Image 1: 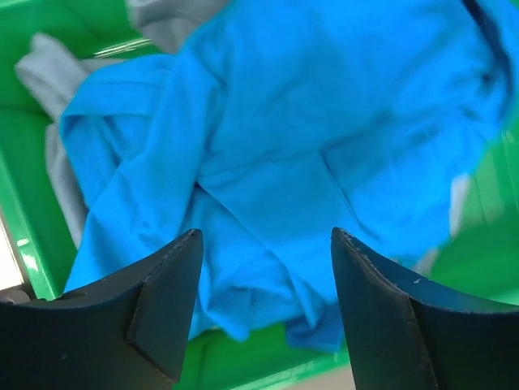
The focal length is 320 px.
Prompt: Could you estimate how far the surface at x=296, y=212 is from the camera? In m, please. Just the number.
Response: 0.182

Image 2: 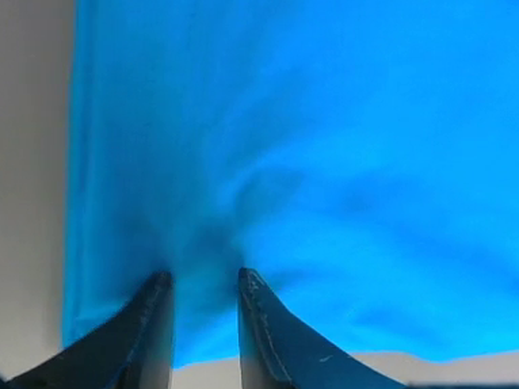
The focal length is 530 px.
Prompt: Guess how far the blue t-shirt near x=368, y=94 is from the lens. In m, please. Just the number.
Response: 0.139

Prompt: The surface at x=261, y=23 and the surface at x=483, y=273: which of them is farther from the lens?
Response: surface at x=483, y=273

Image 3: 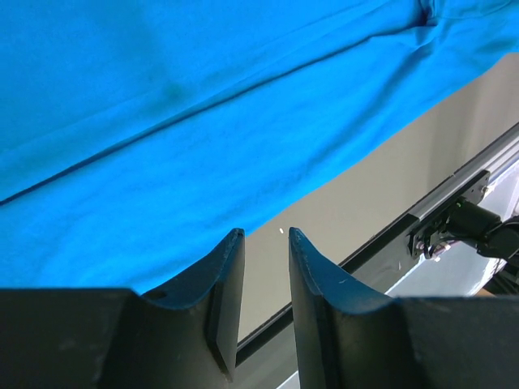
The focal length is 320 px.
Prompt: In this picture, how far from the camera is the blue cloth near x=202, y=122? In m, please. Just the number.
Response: 0.208

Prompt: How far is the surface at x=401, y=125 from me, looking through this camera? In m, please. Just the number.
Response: 0.331

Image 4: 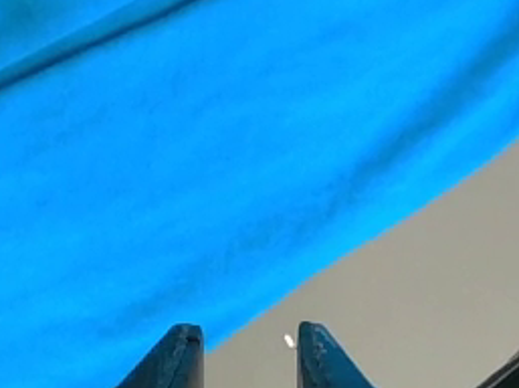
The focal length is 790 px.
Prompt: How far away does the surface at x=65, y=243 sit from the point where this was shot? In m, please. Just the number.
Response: 0.228

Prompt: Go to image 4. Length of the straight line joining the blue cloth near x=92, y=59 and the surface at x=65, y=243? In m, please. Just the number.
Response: 0.054

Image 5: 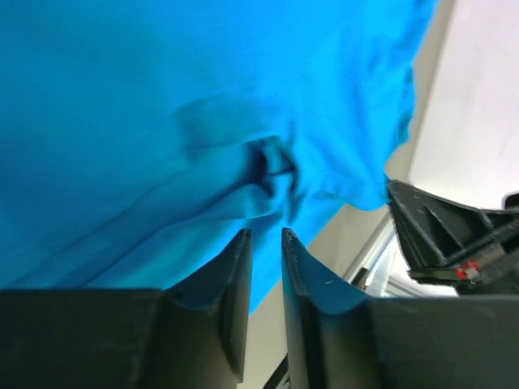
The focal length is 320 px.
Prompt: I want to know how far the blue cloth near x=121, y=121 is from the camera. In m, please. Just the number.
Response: 0.093

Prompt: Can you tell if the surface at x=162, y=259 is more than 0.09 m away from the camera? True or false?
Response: true

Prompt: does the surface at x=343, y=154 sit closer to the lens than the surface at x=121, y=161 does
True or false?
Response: false

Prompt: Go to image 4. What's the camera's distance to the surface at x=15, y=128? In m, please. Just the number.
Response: 0.205

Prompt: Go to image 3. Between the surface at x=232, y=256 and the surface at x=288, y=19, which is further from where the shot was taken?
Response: surface at x=288, y=19

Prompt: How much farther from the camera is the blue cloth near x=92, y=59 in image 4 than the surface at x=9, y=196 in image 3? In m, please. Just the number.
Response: 0.045

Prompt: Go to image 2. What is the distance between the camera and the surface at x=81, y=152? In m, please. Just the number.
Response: 0.121

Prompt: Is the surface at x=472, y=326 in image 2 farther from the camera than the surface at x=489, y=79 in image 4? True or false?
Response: false

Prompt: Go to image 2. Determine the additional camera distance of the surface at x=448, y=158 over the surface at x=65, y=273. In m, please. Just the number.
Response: 0.023

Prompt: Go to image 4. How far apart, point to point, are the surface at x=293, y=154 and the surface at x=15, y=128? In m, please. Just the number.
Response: 0.096

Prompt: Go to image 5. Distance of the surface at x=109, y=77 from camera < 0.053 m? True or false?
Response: false

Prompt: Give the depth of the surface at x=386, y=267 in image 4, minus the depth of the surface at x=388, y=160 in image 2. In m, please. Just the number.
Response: 0.176

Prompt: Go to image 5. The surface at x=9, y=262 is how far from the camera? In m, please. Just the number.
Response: 0.083

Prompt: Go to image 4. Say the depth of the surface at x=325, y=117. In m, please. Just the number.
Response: 0.267

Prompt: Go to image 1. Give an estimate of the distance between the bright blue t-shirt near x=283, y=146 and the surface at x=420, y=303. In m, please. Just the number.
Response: 0.119

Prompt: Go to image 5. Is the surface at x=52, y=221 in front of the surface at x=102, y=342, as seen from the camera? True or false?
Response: false

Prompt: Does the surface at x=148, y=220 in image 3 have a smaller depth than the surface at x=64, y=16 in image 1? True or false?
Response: false

